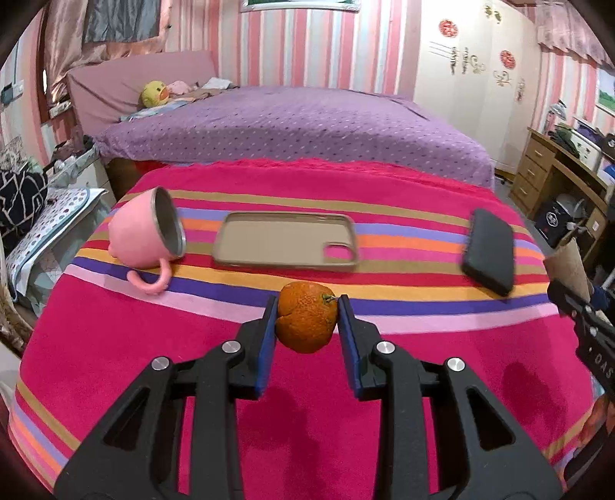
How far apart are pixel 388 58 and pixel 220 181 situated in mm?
2767

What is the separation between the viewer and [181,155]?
903 millimetres

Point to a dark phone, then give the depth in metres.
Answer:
[490,249], 0.235 metres

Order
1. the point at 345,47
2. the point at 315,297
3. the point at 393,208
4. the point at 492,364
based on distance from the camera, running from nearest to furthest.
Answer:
the point at 315,297
the point at 492,364
the point at 393,208
the point at 345,47

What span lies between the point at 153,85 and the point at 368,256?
1927mm

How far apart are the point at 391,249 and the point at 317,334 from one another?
179mm

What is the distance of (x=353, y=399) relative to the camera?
0.139m

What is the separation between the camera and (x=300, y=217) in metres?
0.276

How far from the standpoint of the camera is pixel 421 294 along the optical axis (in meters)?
0.209

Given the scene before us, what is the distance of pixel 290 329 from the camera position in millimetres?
97

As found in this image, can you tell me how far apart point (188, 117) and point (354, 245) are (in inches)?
44.60

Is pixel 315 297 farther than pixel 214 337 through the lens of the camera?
No

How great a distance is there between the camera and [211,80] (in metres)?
2.060

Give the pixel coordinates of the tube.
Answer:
(571, 269)

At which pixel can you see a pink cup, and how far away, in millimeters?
[147, 236], 178 millimeters

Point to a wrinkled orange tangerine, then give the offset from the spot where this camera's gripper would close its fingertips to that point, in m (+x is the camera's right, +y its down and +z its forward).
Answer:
(306,321), offset (0.000, -0.002, -0.033)

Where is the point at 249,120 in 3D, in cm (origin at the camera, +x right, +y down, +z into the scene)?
(-23.3, -49.9, 84.1)

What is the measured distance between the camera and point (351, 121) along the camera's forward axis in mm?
843

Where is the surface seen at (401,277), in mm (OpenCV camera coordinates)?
(94, 33, 224)

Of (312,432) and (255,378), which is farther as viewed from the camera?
(312,432)

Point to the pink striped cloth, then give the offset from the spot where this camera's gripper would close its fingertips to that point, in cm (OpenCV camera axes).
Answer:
(307, 404), offset (0.0, 7.4, 0.6)

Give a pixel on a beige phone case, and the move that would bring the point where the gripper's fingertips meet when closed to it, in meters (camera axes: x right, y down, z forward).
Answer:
[286, 240], offset (-0.022, -0.039, 0.121)

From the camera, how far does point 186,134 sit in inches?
33.27
